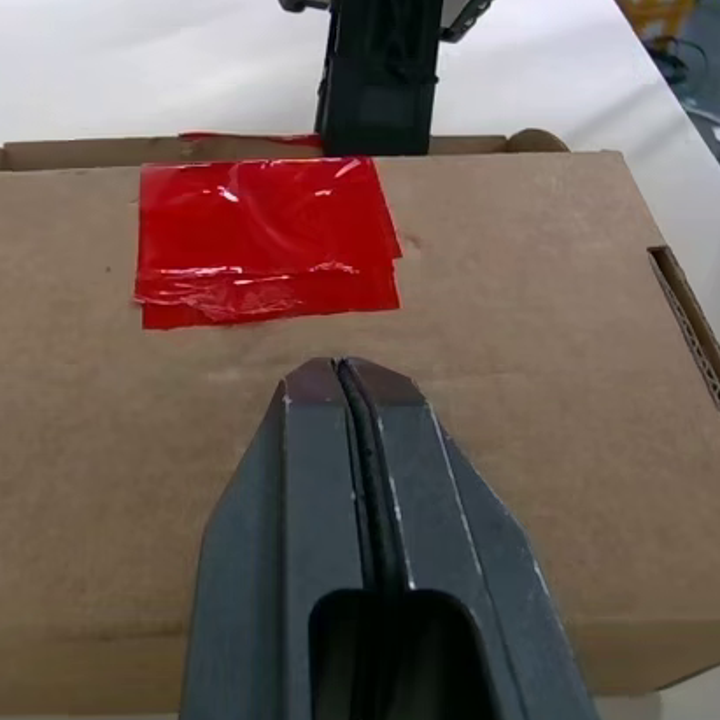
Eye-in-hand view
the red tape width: 5 centimetres
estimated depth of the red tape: 12 centimetres
